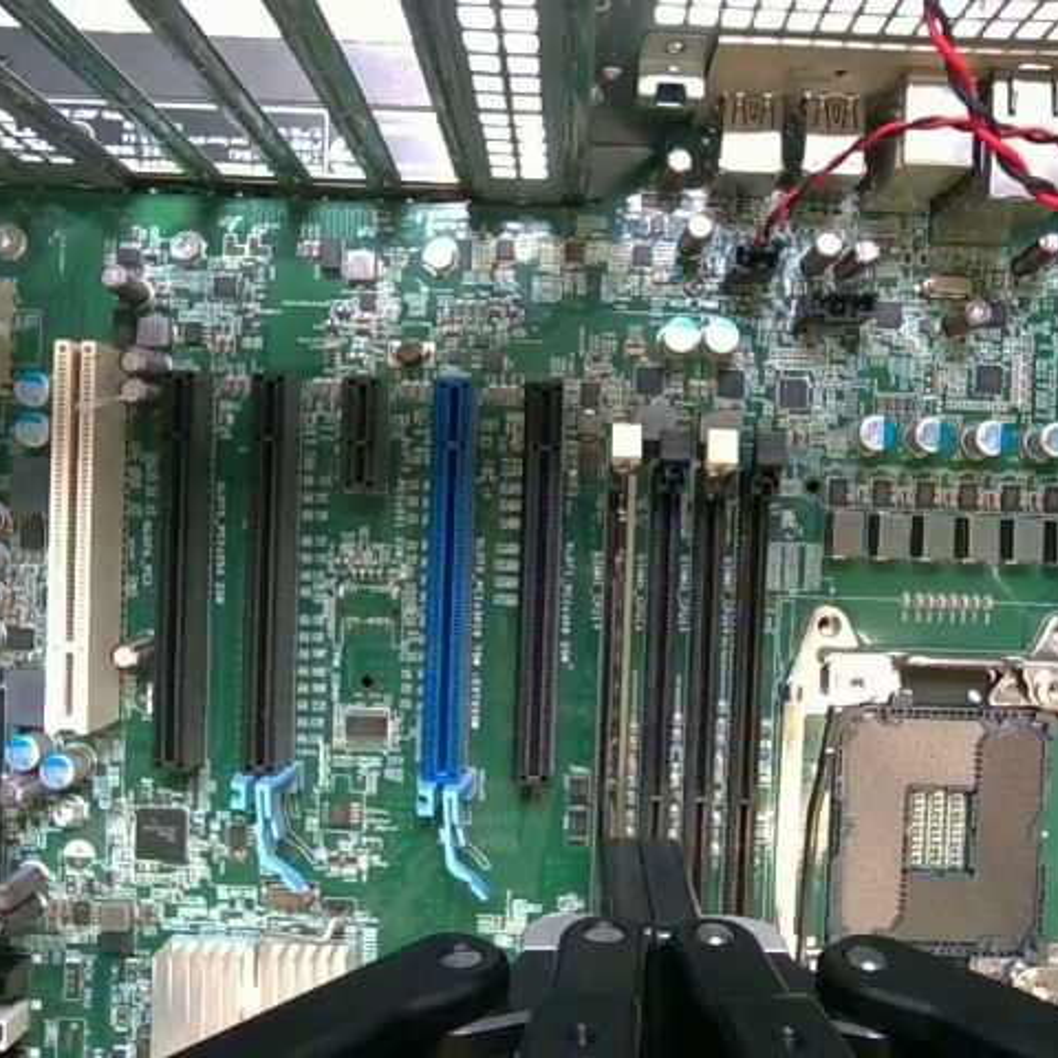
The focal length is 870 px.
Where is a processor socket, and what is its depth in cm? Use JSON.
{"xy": [946, 816], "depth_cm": 20.5}
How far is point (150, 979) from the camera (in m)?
0.20
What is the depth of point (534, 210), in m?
0.20
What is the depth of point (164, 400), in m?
0.19
